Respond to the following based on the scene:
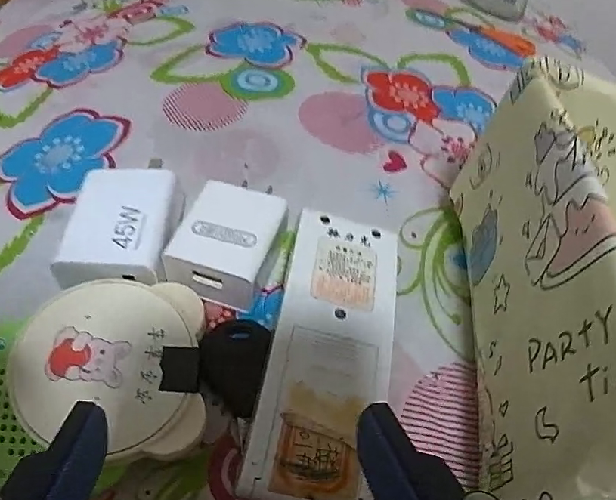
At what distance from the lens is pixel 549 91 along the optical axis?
0.475 ft

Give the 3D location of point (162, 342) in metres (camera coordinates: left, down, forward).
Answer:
(0.052, 0.033, 0.160)

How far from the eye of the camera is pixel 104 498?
0.137 metres

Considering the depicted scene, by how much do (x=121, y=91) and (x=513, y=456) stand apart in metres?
0.305

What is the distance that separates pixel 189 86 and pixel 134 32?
0.379ft

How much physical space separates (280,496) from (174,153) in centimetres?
19.1

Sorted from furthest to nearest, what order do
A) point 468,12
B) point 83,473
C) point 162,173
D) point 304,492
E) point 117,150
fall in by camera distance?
point 468,12 > point 117,150 > point 162,173 > point 304,492 > point 83,473

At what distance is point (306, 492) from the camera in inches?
5.01

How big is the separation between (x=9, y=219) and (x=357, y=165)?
192 millimetres

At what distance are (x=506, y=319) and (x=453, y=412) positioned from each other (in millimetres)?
43

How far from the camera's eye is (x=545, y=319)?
0.133 metres

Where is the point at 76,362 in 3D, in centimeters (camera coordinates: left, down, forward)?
(8.2, 4.0, 14.9)

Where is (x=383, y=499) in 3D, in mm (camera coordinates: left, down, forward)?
(-18, 54, 91)

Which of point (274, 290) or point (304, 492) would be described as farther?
point (274, 290)

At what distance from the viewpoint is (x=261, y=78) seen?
30.7cm

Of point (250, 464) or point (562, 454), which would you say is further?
point (250, 464)

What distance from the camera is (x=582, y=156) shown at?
0.123 m

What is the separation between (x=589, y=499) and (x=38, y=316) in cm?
19.5

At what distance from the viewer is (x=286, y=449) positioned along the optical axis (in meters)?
0.135

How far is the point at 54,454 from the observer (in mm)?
80

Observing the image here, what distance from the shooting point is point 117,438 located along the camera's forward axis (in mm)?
134

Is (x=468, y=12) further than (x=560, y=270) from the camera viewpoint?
Yes

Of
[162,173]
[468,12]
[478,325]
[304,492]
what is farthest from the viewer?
[468,12]
